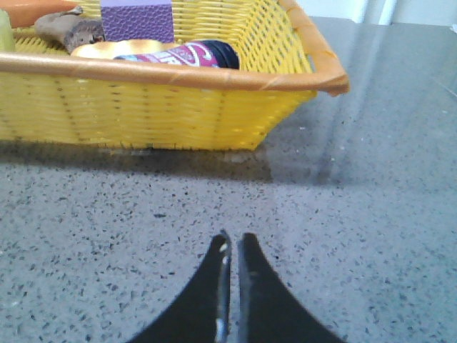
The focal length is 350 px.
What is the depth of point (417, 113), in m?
0.322
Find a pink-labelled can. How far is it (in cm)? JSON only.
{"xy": [216, 53], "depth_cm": 24.0}
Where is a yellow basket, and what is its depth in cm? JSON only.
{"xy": [59, 98], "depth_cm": 18.1}
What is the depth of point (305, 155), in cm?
24.9
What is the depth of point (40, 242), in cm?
16.8
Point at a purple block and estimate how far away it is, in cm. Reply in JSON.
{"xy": [138, 19], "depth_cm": 29.7}
